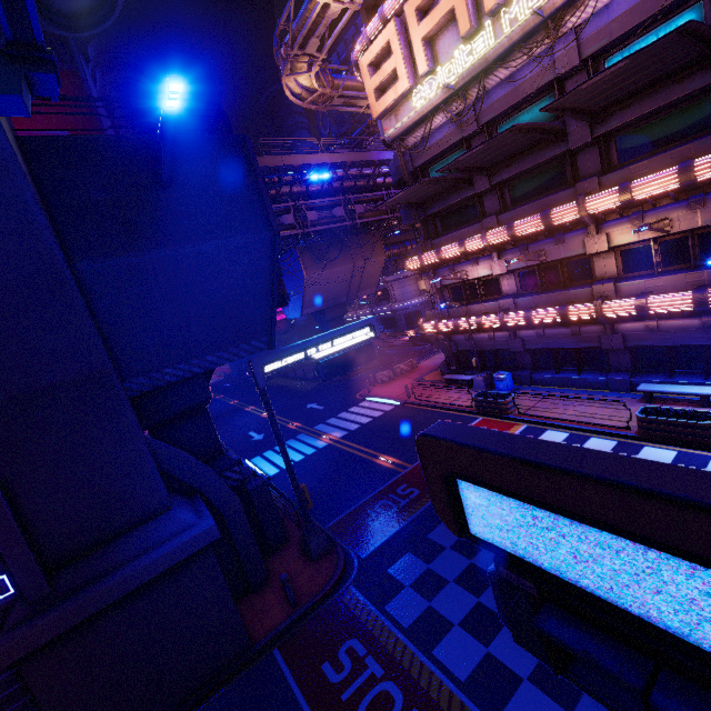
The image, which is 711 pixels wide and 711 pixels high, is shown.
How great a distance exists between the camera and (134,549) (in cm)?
834

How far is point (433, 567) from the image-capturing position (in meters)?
10.8

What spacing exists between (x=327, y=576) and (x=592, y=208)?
1790cm

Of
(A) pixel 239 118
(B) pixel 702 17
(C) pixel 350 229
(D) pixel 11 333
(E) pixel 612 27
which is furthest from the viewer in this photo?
(A) pixel 239 118

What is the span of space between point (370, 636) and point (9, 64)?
510 inches

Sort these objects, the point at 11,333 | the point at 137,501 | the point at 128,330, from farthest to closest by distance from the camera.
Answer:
the point at 128,330 → the point at 137,501 → the point at 11,333

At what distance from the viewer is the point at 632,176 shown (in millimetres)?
14562

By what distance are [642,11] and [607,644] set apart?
19883mm

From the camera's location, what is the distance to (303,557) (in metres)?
12.6

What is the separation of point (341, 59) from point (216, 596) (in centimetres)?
7423

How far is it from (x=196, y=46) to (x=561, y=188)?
3449 inches

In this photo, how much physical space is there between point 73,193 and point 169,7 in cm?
8961

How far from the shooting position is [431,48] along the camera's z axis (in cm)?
1822

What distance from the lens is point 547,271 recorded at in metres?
19.2

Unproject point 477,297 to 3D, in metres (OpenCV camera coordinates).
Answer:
(7.96, -3.82, 23.27)

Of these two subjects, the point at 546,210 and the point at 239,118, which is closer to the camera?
the point at 546,210

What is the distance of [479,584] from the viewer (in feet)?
32.2

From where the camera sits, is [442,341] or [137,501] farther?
[442,341]

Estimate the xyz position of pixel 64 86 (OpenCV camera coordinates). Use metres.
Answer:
(-45.30, -42.01, 55.44)

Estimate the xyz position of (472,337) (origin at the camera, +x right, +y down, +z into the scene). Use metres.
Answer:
(7.39, -1.16, 22.42)

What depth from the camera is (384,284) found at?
54.9m

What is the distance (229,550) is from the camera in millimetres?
11445

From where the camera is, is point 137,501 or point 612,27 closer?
point 137,501
